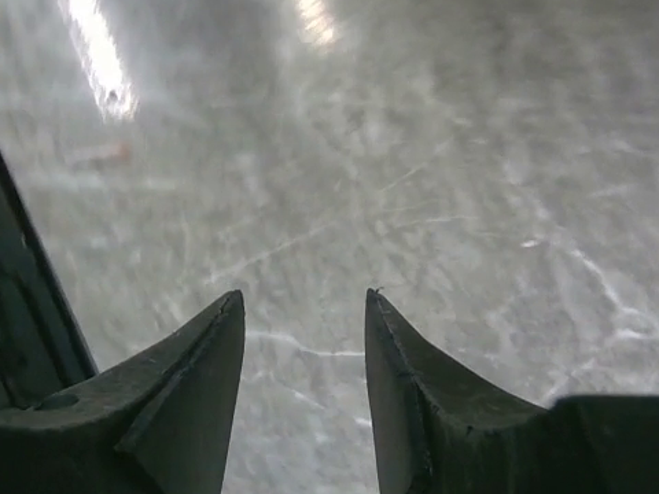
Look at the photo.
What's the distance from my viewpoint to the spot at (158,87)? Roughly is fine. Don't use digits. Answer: thirty-one centimetres
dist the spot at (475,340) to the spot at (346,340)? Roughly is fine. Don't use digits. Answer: eight centimetres
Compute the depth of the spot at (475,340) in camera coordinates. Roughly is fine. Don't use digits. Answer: thirty-five centimetres
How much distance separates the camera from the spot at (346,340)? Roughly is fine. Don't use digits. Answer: thirty-four centimetres
